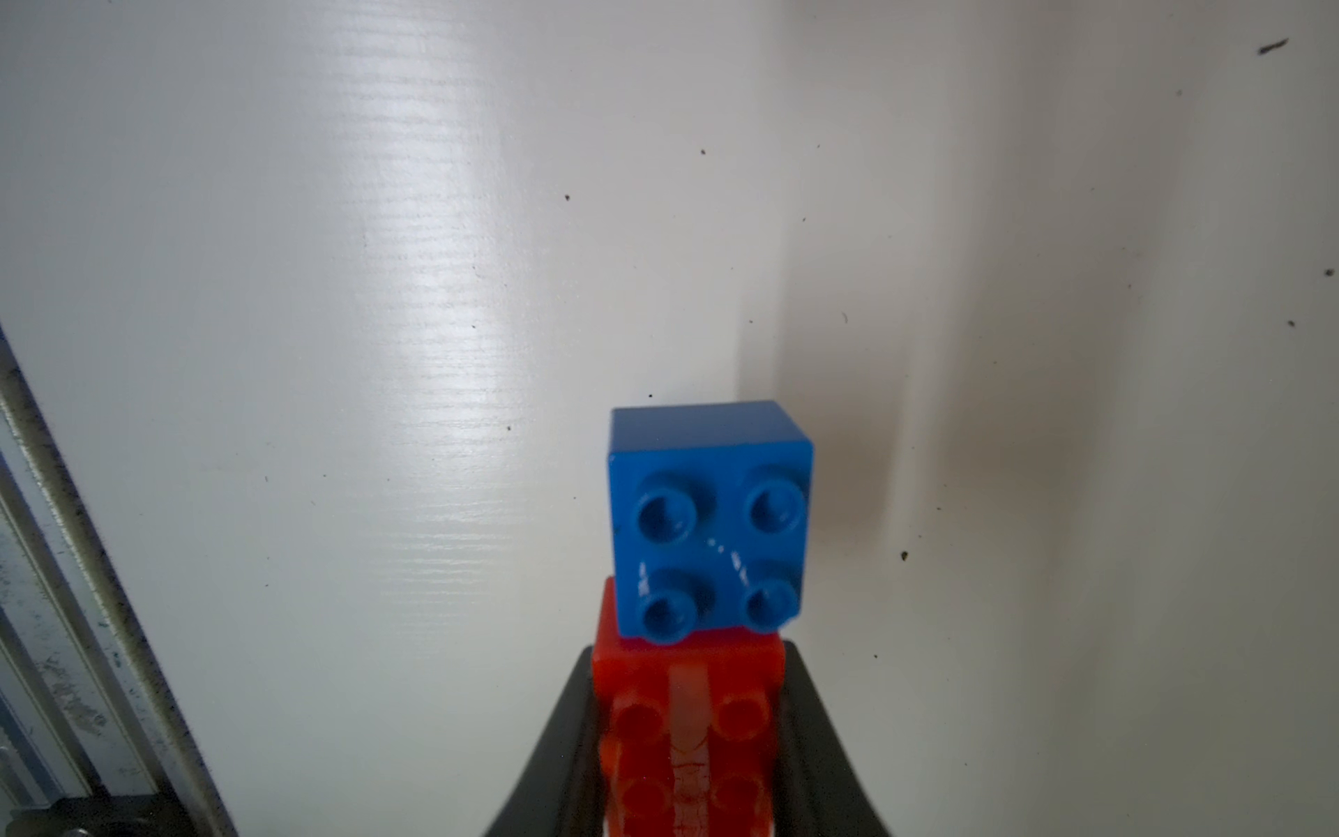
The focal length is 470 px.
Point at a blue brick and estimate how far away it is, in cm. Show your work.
Position in the image: (708, 466)
Endpoints: (612, 527), (807, 517)
Span in the image = √((807 - 612)² + (527 - 517)²) = 195 px
Actual span ≈ 3.0 cm
Distance from the camera = focal length × actual span / span in the image = 470 × 3.0 / 195 = 7.2 cm
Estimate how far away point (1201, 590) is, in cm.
21.4
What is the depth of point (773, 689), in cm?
7.9
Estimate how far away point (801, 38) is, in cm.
13.6
